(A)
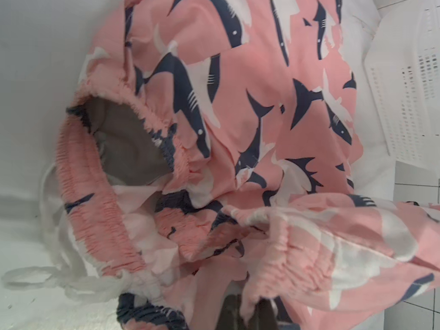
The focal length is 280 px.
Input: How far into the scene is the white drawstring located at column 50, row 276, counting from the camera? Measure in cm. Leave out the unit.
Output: 19.6
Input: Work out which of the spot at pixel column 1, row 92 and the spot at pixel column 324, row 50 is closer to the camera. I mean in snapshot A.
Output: spot at pixel column 1, row 92
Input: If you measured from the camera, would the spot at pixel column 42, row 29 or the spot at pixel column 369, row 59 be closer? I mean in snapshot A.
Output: spot at pixel column 42, row 29
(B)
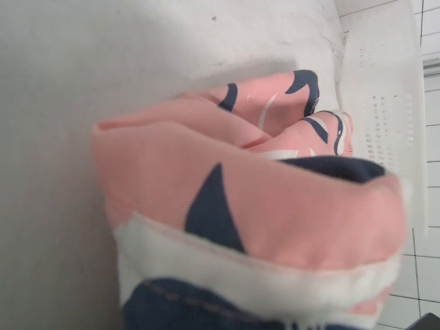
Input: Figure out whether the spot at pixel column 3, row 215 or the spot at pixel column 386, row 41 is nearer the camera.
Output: spot at pixel column 3, row 215
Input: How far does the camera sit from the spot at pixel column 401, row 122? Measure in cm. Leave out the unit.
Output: 37.9
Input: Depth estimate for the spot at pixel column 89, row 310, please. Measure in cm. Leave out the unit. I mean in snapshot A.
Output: 21.6
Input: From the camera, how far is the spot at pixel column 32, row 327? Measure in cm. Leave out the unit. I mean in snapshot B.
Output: 7.1
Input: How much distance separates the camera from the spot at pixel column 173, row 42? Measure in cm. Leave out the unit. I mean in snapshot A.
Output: 21.2
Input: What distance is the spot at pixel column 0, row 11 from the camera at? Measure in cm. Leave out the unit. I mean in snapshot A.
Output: 16.6
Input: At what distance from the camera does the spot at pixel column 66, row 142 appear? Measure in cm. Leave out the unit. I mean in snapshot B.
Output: 7.5
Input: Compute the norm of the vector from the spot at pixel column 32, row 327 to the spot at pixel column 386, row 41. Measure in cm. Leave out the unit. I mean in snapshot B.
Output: 47.7
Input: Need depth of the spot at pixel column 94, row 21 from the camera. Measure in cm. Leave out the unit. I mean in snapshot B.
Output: 8.1
